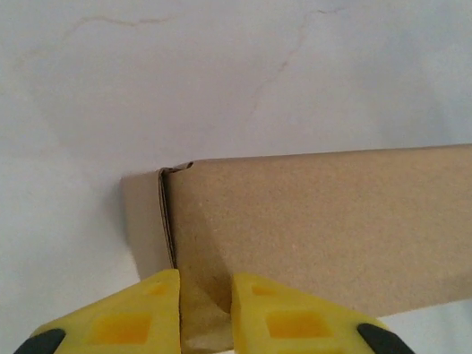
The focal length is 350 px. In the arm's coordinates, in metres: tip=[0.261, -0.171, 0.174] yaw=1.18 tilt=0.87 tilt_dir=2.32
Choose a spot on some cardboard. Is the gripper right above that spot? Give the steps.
Cardboard: pixel (377, 231)
Spot straight below the gripper: (205, 289)
Error right in the picture ≈ 0.062 m
Error up in the picture ≈ 0.017 m
Picture right, in the arm's axes = (cos(yaw), sin(yaw)) = (cos(1.18), sin(1.18)) = (0.381, 0.925)
Picture up, in the arm's axes = (-sin(yaw), cos(yaw)) = (-0.925, 0.381)
Move = error right · picture right + error up · picture up = 0.062 · (0.381, 0.925) + 0.017 · (-0.925, 0.381) = (0.008, 0.064) m
New position = tip + move = (0.261, -0.171) + (0.008, 0.064) = (0.269, -0.107) m
Length of the move = √(0.008² + 0.064²) = 0.064 m
Lined up (within 0.02 m)? 0.064 ≥ 0.02, so no
